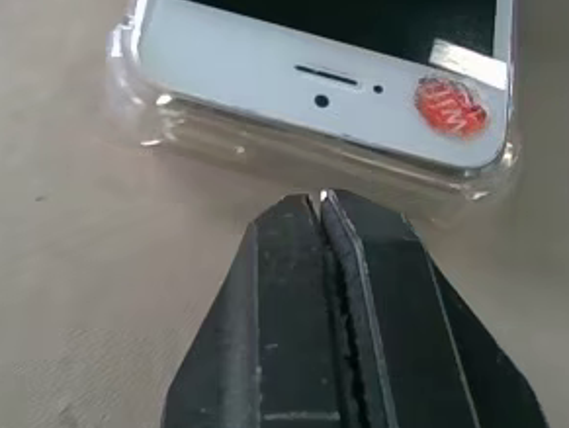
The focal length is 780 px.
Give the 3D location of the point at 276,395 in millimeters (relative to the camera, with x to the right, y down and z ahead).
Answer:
(-1, 14, 61)

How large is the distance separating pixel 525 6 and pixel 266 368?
11.4cm

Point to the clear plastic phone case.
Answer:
[145, 100]

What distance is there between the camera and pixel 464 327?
0.226 feet

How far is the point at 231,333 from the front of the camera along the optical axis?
69mm

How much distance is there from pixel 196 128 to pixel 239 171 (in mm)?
11

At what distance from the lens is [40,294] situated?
10.9 cm

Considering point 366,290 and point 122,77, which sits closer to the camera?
point 366,290

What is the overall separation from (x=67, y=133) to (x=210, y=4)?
0.102 feet

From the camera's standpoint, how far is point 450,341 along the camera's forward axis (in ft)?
0.220

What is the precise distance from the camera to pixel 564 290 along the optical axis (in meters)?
0.126

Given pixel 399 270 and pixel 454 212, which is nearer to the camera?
pixel 399 270

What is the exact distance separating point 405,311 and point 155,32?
6.9 centimetres

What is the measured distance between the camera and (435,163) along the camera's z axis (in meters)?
0.118

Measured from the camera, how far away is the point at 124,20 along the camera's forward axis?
121mm

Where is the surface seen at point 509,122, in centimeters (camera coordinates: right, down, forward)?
(3.6, -1.5, 12.4)

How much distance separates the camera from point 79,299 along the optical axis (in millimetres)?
109
